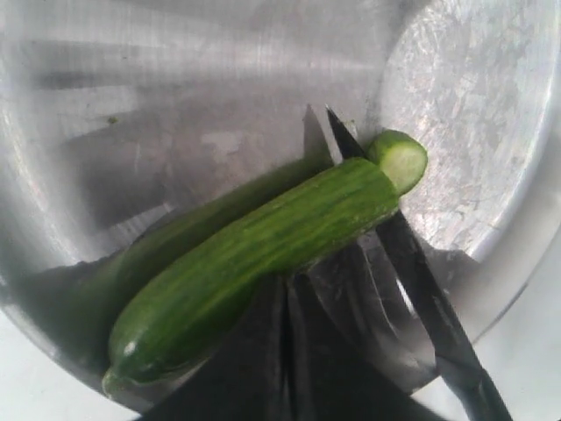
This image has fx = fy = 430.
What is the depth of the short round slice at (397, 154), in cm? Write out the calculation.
True size ≈ 2.2 cm
Edges: (380, 132), (418, 180)
Size in the image = √((418 - 380)² + (180 - 132)²) = 61 px
Depth = focal length × true size / size in the image = 430 × 2.2 / 61 = 15.5 cm
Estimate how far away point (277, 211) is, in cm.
11.8
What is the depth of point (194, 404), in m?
0.062
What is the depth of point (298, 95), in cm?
13.9
